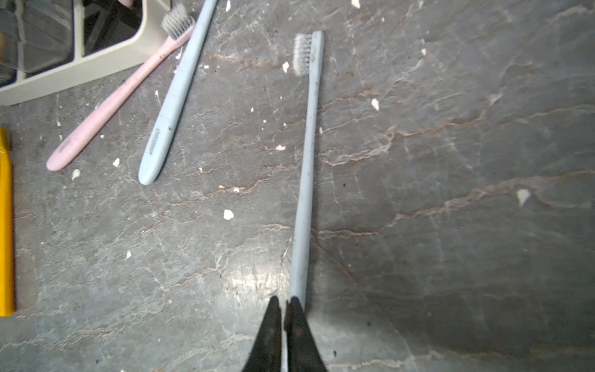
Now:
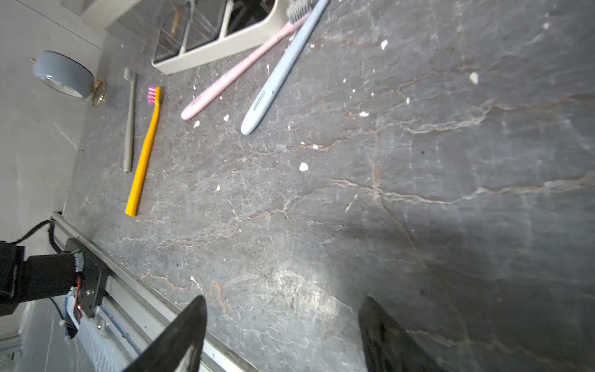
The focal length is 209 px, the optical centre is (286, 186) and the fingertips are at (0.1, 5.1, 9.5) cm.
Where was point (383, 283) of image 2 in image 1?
[333, 324]
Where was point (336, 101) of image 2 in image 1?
[248, 134]
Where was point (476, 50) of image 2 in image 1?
[372, 75]
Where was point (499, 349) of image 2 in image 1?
[435, 357]
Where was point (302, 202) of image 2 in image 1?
[235, 255]
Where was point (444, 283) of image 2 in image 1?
[384, 310]
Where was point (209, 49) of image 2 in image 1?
[64, 72]
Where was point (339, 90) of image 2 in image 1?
[248, 121]
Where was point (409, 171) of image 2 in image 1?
[336, 206]
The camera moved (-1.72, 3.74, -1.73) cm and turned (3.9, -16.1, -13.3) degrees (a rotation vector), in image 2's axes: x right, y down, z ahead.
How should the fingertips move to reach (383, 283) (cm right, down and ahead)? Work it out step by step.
Match in image 1: (333, 324)
Lens distortion: small
With the camera's turn undone = (333, 324) rotated by (-3.9, 16.1, 13.3) degrees = (363, 375)
Parallax in y = 375 - 283 = 92 px
Pixels from centre = 375 - 186 = 189 px
Depth = (focal length · move down - pixels from centre · move ahead) / parallax = (209 · 3.74 - 189 · (-1.73)) / 92 = (781.66 - (-326.97)) / 92 = 1108.63 / 92 = 12.1 cm
Right of the camera ≈ 5.6 cm
Down from the camera ≈ 5.3 cm
From the fingertips = (right, down, depth) - fingertips = (5.6, 5.3, 12.1) - (0.1, 5.1, 9.5) = (5.5, 0.2, 2.6) cm
Between the fingers? no
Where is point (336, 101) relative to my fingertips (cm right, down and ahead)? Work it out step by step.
Match in image 1: (248, 134)
Lens distortion: small
With the camera's turn undone = (248, 134) rotated by (-3.9, 16.1, 13.3) degrees = (318, 149)
Parallax in y = 149 - 101 = 48 px
Pixels from centre = 149 - 186 = -37 px
Depth = (focal length · move down - pixels from centre · move ahead) / parallax = (209 · 3.74 - (-37) · (-1.73)) / 48 = (781.66 - 64.01) / 48 = 717.65 / 48 = 15.0 cm
Right of the camera ≈ 3.6 cm
Down from the camera ≈ -5.7 cm
From the fingertips = (right, down, depth) - fingertips = (3.6, -5.7, 15.0) - (0.1, 5.1, 9.5) = (3.5, -10.8, 5.5) cm
Between the fingers? no
